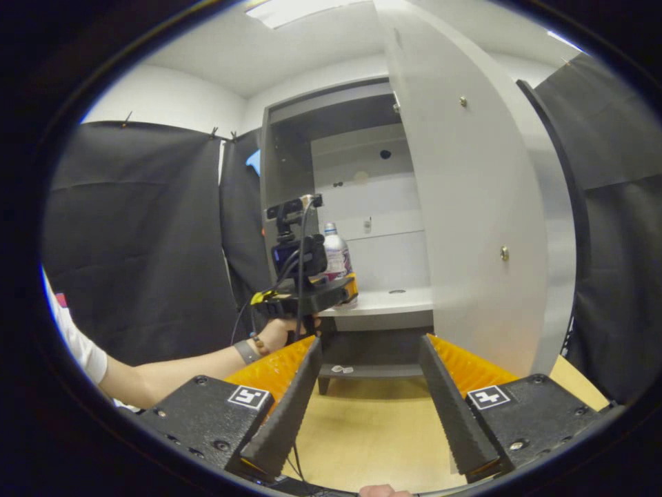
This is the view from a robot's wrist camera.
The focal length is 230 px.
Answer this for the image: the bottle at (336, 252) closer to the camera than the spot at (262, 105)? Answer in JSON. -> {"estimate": true}
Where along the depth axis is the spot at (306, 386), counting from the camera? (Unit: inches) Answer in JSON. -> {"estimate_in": 3.9}
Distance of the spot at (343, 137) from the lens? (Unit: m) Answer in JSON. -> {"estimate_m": 0.654}
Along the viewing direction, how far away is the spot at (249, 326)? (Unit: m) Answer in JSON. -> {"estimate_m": 1.035}
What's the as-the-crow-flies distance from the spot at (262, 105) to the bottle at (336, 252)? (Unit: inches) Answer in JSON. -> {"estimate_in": 59.6}
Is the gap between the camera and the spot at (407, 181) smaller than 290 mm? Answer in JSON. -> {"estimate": false}
